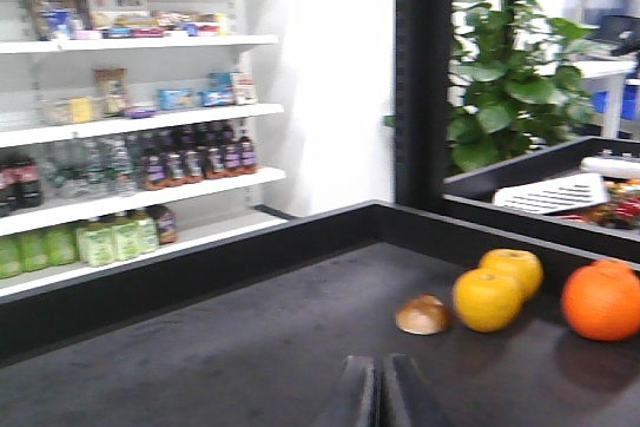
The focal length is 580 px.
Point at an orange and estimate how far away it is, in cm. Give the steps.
Position in the image: (606, 304)
Edge pixels: (587, 265), (623, 338)
Apparent size = sqrt((623 - 587)**2 + (338 - 265)**2) = 81 px
Actual size ~ 9.5 cm
Depth = focal length * actual size / apparent size = 580 * 9.5 / 81 = 68.0 cm
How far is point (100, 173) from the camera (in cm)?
234.1
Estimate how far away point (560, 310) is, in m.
0.796
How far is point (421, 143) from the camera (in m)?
1.017
